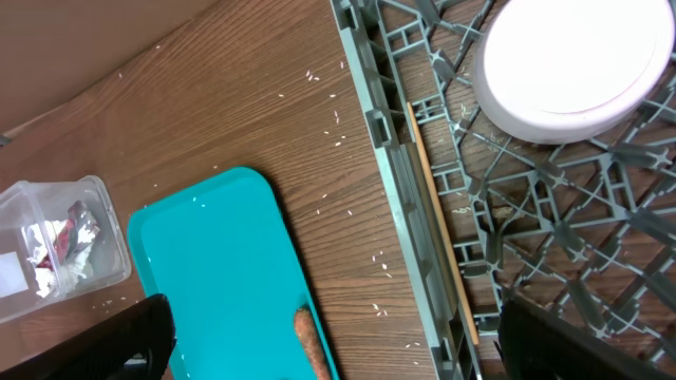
Input: Say which is more distant from the camera: the spot at (566,76) or the spot at (387,257).
Output: the spot at (387,257)
Input: Give me the difference in range between the spot at (484,323) and the spot at (541,48), the first being farther. Roughly is fine.
Output: 5 inches
Input: What's the distance to the spot at (491,209) from the camera position? Roughly is fine.
Output: 13 inches
Input: Could you estimate how far the spot at (57,235) is from the camera? Roughly is fine.
Output: 23 inches
Input: Range to the spot at (386,109)? Roughly is fine.
Output: 11 inches
Input: In three-dimensional space, how far apart are the spot at (484,323) and the spot at (491,209)? Roughly is fine.
Output: 4 inches
